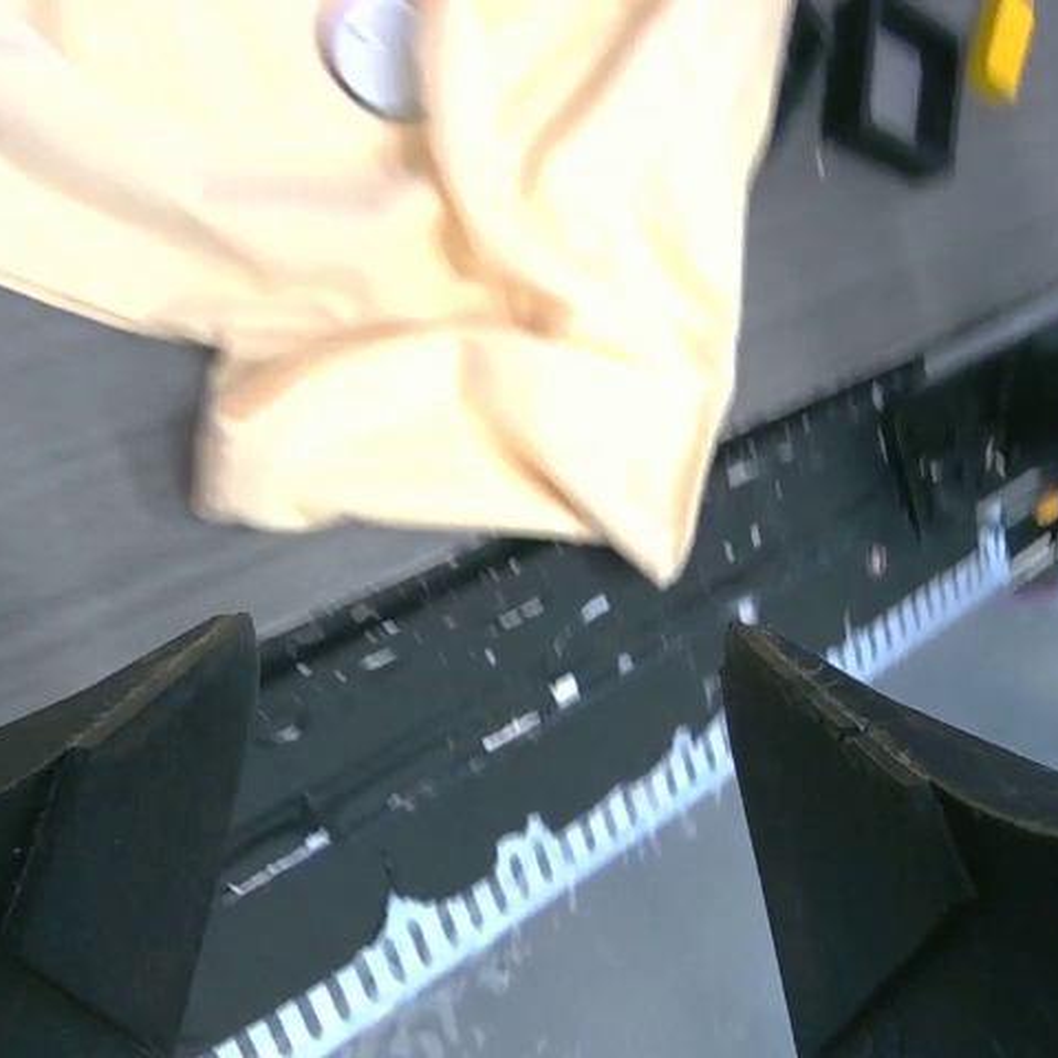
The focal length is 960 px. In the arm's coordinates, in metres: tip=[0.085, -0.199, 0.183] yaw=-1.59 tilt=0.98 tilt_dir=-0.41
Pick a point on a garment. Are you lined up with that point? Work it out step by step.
Garment: at (452, 276)
Spot straight below the gripper: (218, 590)
Error right in the picture ~ 0.072 m
Error up in the picture ~ 0.104 m
Picture right, in the arm's axes = (cos(yaw), sin(yaw)) = (cos(-1.59), sin(-1.59)) = (-0.019, -1.000)
Picture up, in the arm's axes = (-sin(yaw), cos(yaw)) = (1.000, -0.019)
Move = error right * picture right + error up * picture up = 0.072 * (-0.019, -1.000) + 0.104 * (1.000, -0.019) = (0.103, -0.074) m
Target = tip + move = (0.085, -0.199) + (0.103, -0.074) = (0.188, -0.273) m
Length of the move = sqrt(0.103**2 + (-0.074)**2) = 0.127 m
Lined up (within 0.02 m)? 0.127 >= 0.02, so no
